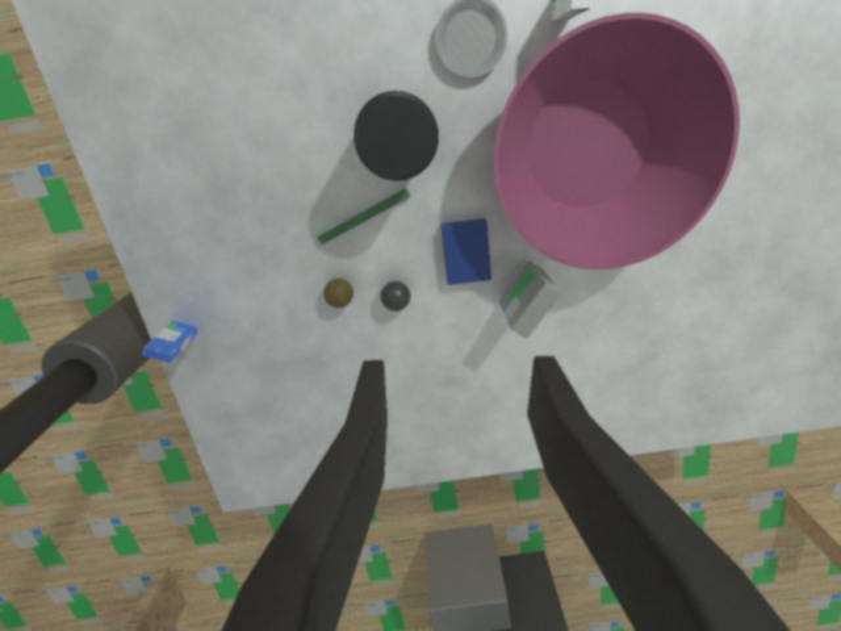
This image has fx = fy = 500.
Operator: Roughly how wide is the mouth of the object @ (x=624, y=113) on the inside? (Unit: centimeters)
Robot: 21.7 cm
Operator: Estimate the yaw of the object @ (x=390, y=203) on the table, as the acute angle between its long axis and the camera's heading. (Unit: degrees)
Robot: 65 deg
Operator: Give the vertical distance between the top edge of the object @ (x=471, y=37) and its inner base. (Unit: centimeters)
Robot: 0.9 cm
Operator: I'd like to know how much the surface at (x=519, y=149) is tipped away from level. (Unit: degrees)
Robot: 51 deg
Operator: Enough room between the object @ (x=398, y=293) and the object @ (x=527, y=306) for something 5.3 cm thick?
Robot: Yes
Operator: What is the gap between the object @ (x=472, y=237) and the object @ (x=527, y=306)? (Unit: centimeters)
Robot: 2.9 cm
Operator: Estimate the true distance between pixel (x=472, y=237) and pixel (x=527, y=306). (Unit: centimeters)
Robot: 10.0 cm
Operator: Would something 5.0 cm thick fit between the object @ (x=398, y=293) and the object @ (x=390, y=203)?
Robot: Yes
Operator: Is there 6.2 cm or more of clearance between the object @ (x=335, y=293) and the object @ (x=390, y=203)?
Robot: No
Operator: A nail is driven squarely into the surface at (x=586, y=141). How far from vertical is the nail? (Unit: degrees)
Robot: 0 deg
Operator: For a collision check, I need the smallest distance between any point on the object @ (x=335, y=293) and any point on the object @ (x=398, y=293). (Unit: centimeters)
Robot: 3.1 cm
